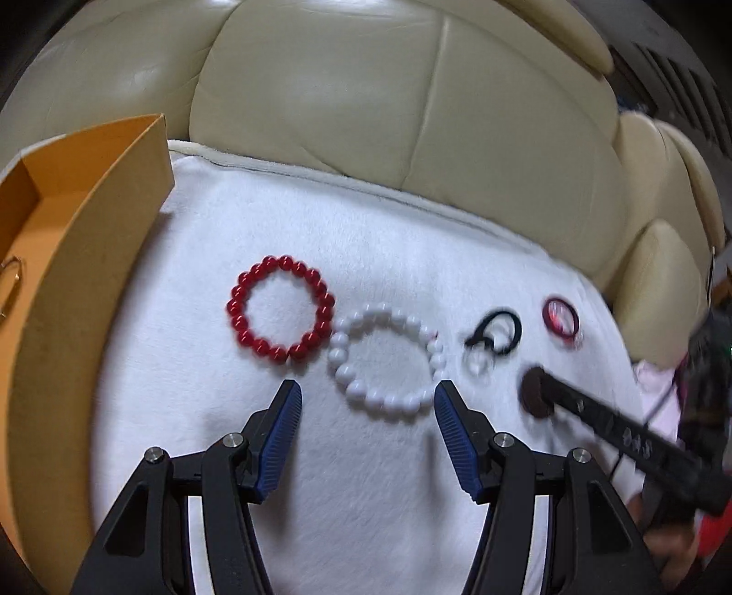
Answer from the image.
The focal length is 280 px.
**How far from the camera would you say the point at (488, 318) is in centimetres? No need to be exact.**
Looks like 19 centimeters.

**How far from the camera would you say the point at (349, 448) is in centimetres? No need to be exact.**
Looks like 12 centimeters.

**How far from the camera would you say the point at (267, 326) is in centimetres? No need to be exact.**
Looks like 14 centimeters.

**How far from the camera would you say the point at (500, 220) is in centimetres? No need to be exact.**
Looks like 27 centimeters.

